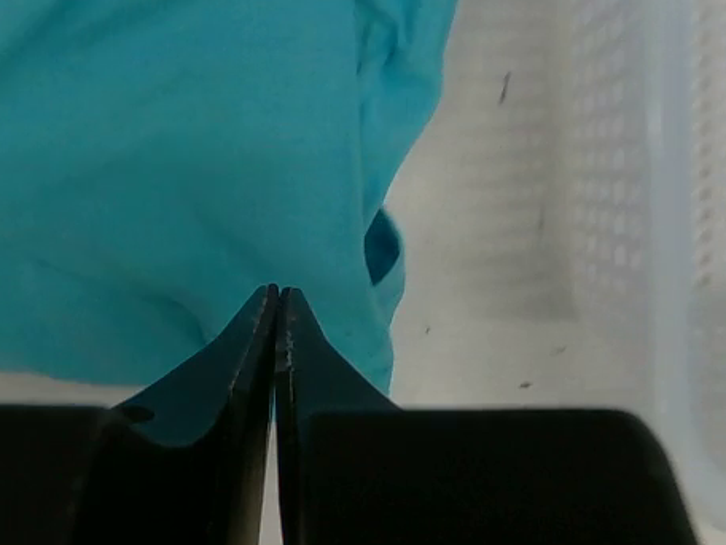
What is the remaining forward travel for the fingers to reach the teal cloth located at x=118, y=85? I need it in cm. Digits only. Answer: 10.6
left or right for the teal cloth Answer: left
